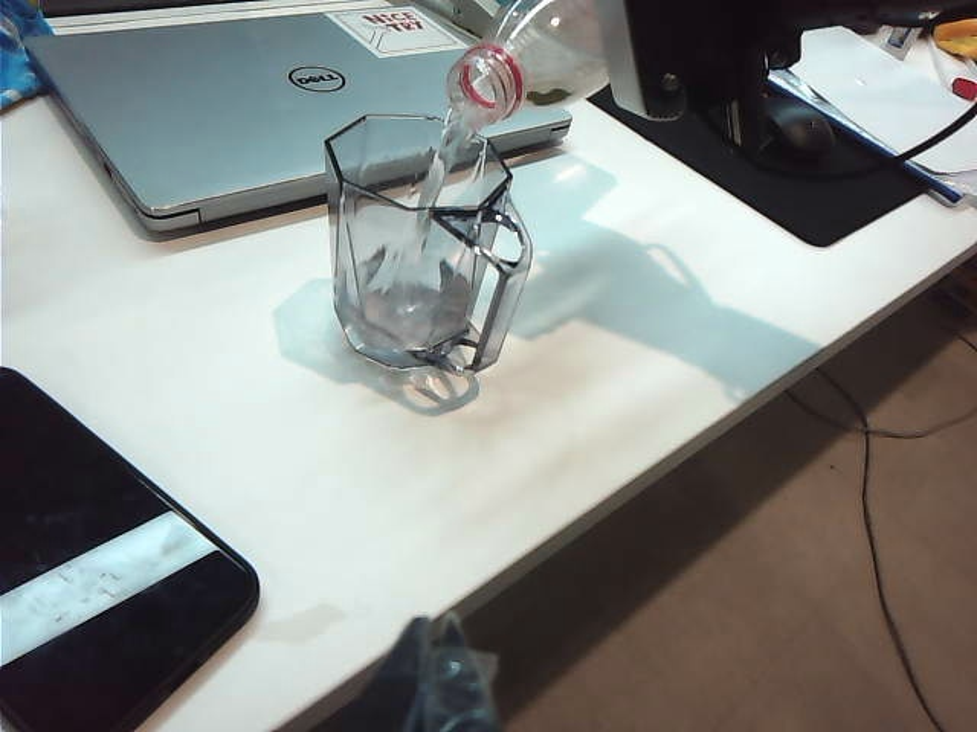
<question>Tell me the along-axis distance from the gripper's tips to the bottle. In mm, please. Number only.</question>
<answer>265</answer>
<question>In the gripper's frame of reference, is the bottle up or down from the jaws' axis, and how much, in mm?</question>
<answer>51 up</answer>
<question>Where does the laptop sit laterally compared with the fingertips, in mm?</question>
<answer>184 to the left</answer>
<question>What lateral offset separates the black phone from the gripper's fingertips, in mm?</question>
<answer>123 to the left</answer>
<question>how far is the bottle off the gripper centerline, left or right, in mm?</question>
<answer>22 to the right</answer>
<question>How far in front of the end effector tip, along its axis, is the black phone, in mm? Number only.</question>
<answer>109</answer>
